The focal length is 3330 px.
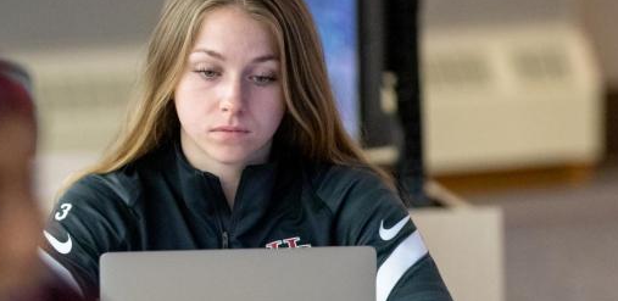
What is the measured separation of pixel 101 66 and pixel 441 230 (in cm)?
780

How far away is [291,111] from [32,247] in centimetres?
262

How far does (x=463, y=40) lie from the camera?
1435 centimetres

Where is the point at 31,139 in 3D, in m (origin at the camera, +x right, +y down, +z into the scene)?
(-0.21, -0.01, 2.49)

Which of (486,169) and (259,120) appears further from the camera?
(486,169)

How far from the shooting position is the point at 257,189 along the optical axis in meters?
5.11

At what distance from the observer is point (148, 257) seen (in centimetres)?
390

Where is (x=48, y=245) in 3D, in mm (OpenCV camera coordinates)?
(-385, 140, 4915)

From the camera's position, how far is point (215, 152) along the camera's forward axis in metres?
4.97

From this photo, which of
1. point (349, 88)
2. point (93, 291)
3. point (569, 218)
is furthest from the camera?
point (569, 218)

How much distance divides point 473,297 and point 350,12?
1294mm

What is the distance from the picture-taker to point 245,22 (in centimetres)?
499

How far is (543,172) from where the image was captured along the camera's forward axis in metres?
14.7

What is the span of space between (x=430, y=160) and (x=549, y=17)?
35.0 inches

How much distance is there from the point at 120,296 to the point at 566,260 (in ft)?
26.6

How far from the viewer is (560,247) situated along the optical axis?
12.3 m

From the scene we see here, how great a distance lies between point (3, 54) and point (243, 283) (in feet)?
32.1

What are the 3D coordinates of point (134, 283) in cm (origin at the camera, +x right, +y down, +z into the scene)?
(-20, 16, 388)

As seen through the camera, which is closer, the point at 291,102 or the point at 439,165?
the point at 291,102

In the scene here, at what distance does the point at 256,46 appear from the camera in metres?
4.98

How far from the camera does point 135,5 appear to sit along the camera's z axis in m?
13.7

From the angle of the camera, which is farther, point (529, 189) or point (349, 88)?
point (529, 189)

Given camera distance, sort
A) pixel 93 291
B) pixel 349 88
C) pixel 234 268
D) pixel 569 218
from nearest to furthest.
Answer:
pixel 234 268
pixel 93 291
pixel 349 88
pixel 569 218
